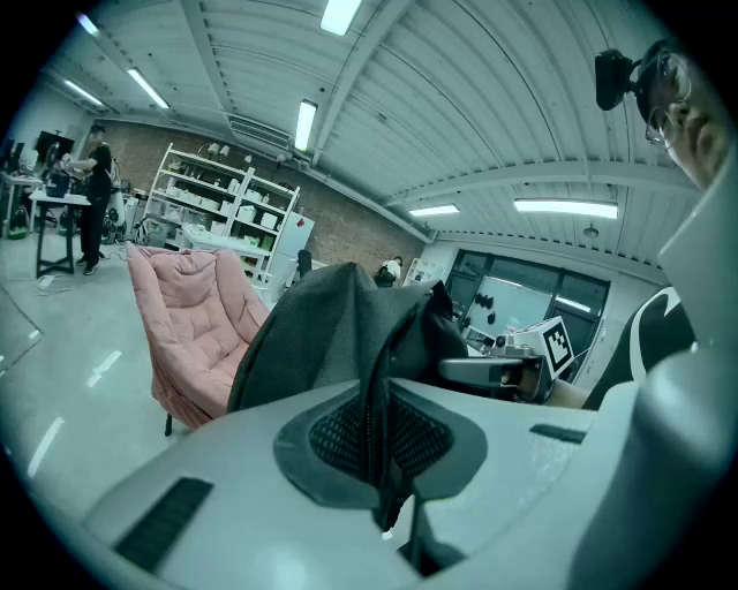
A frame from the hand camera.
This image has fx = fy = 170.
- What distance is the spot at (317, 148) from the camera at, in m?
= 2.558
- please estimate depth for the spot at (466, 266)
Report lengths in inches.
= 165.6
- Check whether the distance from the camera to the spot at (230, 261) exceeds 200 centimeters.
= no
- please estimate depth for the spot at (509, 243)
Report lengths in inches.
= 121.6
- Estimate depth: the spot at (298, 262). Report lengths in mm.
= 1546
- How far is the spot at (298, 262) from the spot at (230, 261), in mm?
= 727
